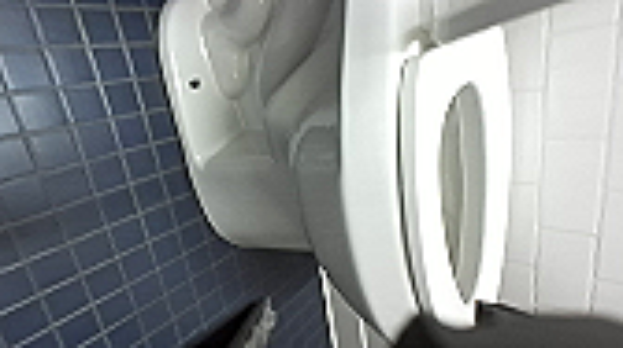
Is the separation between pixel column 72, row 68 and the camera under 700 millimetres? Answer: yes
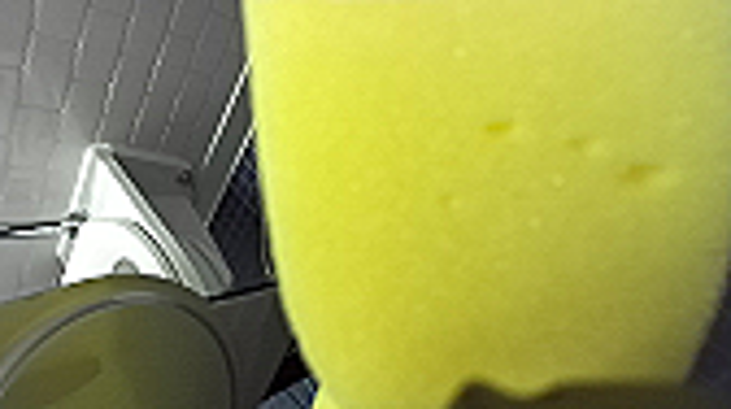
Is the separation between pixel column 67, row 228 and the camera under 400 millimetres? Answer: no
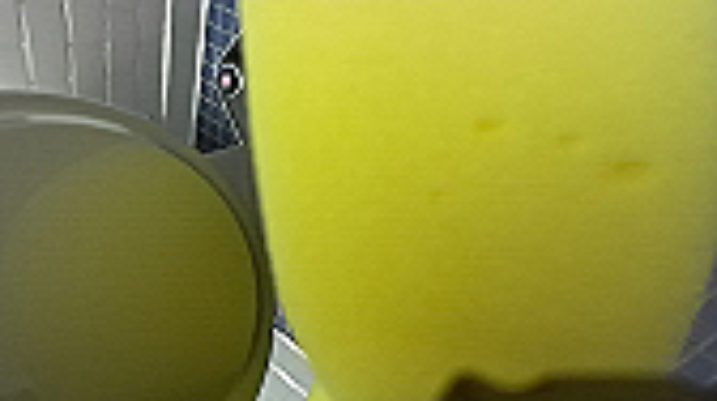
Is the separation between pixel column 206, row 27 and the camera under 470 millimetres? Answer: no
